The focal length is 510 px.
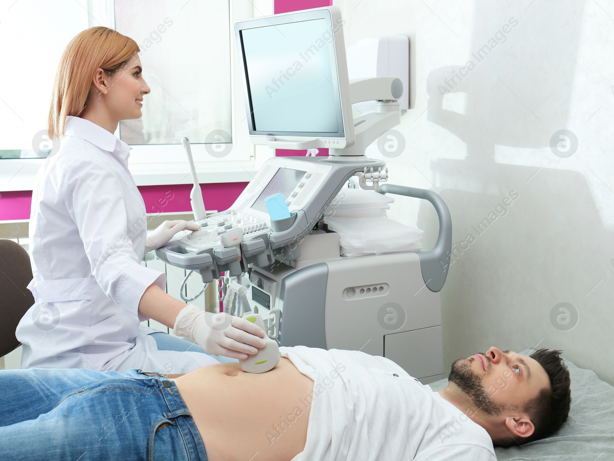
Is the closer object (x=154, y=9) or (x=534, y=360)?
(x=534, y=360)

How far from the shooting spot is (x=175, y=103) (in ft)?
9.13

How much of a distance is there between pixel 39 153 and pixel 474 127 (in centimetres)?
209

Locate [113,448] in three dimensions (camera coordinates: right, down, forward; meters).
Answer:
(-0.34, 0.39, 0.90)

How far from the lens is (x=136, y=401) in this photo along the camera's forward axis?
990 mm

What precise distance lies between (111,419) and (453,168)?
1488mm

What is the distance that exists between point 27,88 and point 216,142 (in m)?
0.97

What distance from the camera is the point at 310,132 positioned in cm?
163

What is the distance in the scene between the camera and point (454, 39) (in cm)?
186

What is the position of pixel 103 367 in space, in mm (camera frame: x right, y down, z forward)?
(-499, 337, 1242)

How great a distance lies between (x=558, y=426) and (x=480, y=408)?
0.64ft

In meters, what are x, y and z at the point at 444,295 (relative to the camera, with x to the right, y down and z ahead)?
(0.56, 0.26, 2.07)

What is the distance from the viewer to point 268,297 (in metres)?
1.59

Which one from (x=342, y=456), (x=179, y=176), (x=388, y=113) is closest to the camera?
(x=342, y=456)

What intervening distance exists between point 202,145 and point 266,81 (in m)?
1.20

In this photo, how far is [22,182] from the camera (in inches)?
89.7

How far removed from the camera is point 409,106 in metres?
2.16

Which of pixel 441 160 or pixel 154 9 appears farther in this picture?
pixel 154 9

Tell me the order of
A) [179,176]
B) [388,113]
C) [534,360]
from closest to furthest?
[534,360] < [388,113] < [179,176]

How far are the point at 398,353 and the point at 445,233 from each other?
420 millimetres

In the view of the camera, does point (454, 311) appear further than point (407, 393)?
Yes

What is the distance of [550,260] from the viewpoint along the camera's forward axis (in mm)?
1547

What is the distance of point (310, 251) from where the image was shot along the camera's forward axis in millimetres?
1534
